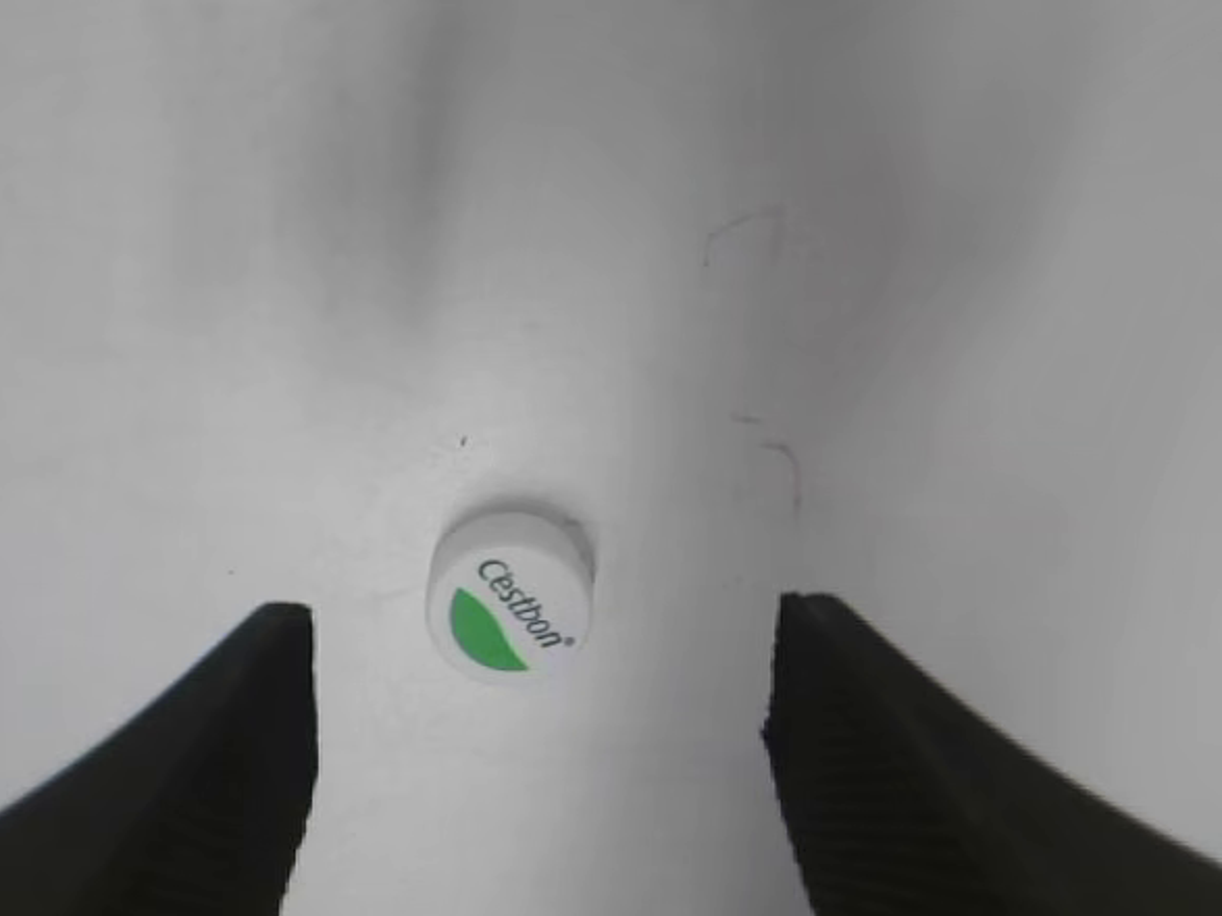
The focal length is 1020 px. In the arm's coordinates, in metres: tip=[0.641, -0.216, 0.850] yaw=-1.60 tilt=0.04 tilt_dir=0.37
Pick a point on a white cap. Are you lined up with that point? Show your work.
White cap: pixel (511, 577)
Spot straight below the gripper: (549, 453)
Error right in the picture ≈ -0.007 m
Error up in the picture ≈ -0.018 m
Picture right, in the arm's axes = (cos(yaw), sin(yaw)) = (cos(-1.60), sin(-1.60)) = (-0.029, -1.000)
Picture up, in the arm's axes = (-sin(yaw), cos(yaw)) = (1.000, -0.029)
Move = error right × picture right + error up × picture up = -0.007 × (-0.029, -1.000) + (-0.018) × (1.000, -0.029) = (-0.018, 0.008) m
Goal = tip + move = (0.641, -0.216) + (-0.018, 0.008) = (0.623, -0.208) m
Length of the move = √((-0.018)² + 0.008²) = 0.01970 m
Lined up (within 0.02 m)? 0.01970 < 0.02, so yes
